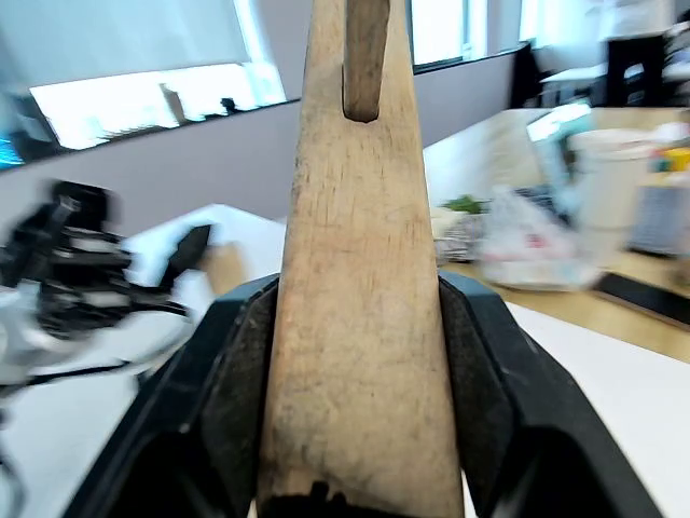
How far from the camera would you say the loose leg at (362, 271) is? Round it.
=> 8cm
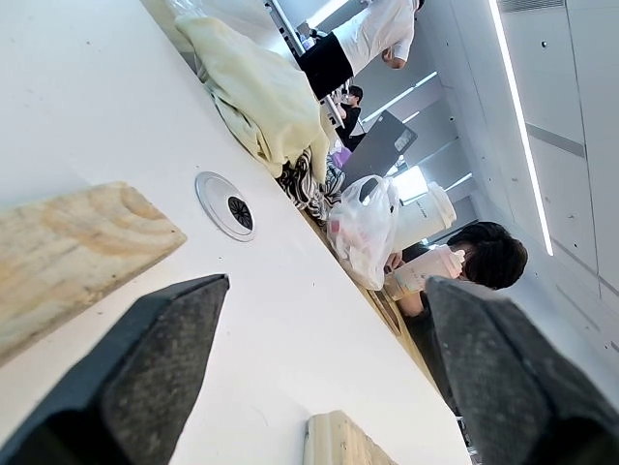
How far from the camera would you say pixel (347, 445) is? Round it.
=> 17cm
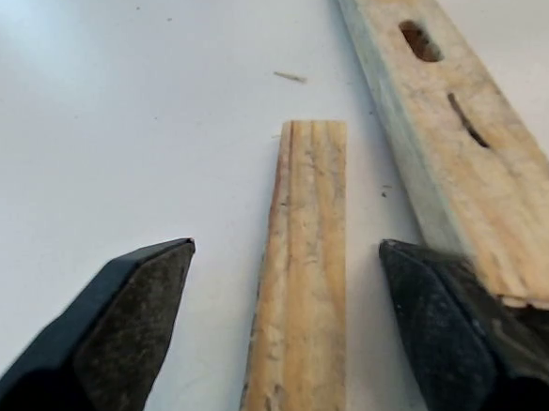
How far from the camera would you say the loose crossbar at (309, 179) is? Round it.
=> 10cm
